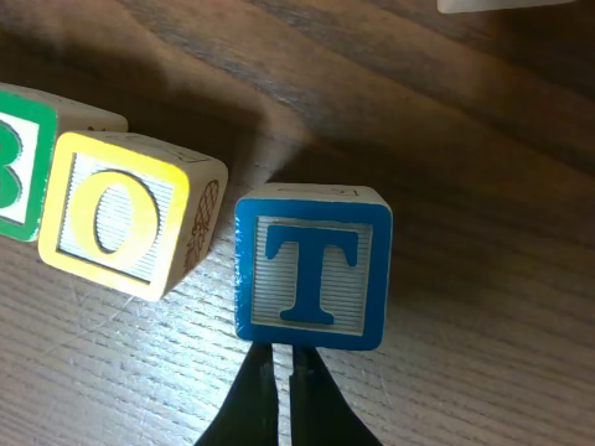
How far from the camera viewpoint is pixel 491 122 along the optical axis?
0.10 metres

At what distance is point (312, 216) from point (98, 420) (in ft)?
0.34

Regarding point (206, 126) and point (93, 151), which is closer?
point (93, 151)

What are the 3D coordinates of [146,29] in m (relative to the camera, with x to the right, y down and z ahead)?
(-0.039, -0.051, 0.102)

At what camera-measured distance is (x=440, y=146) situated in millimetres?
102

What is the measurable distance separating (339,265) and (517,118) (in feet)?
0.19

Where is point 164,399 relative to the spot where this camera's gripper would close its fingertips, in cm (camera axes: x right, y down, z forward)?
(-3.4, 2.0, 2.7)

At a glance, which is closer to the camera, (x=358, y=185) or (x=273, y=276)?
(x=273, y=276)

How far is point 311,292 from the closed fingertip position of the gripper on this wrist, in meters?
0.03

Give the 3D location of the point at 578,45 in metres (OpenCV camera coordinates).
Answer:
(0.064, -0.040, 0.095)

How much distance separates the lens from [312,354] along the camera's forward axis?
82 millimetres

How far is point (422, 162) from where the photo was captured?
4.04 inches

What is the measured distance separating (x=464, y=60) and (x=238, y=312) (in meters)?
0.08

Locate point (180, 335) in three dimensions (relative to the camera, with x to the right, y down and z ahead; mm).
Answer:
(-35, 33, 117)

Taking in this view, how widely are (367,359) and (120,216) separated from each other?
7.6 centimetres

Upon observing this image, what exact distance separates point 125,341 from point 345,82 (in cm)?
9.7

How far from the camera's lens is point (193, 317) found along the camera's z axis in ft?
0.38

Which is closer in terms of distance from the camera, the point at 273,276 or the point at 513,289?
the point at 273,276

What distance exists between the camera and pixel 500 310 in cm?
10.8

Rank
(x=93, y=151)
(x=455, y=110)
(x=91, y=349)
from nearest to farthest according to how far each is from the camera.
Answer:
1. (x=93, y=151)
2. (x=455, y=110)
3. (x=91, y=349)

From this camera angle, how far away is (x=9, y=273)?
0.12m

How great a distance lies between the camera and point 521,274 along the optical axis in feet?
0.35

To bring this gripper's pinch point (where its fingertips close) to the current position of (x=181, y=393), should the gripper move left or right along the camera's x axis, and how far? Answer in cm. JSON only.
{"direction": "left", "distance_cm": 2.9}

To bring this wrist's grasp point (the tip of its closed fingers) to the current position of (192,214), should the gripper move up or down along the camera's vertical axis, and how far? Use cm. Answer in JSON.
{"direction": "up", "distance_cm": 3.6}

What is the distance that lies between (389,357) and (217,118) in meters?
0.08

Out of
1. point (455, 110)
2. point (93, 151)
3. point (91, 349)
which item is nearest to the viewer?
point (93, 151)

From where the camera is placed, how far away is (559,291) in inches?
4.15
